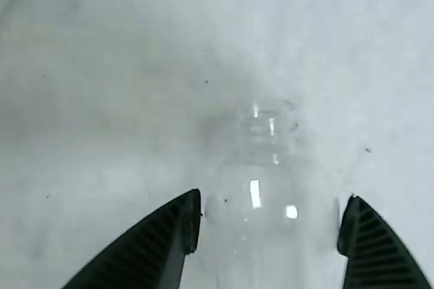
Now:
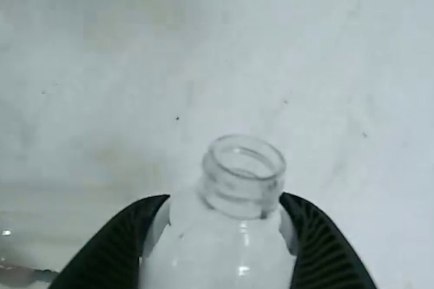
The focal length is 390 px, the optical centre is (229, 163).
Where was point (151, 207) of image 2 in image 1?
on the gripper
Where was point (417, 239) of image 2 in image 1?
out of view
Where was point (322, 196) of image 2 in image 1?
[428, 243]
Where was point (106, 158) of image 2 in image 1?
hidden
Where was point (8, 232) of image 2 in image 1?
out of view
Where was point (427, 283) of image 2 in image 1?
out of view
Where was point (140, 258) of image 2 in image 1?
on the gripper
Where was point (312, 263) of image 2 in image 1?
on the gripper
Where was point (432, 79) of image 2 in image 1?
out of view
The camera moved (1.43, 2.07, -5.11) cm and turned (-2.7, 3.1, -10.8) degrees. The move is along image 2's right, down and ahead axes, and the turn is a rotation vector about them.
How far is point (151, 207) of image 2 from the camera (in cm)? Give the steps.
Same point in image 1: it moves with the camera, so can't triangulate
Depth ≈ 12.4 cm
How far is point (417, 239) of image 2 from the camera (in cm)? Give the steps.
Same point in image 1: out of view, so can't triangulate
Depth ≈ 22.9 cm
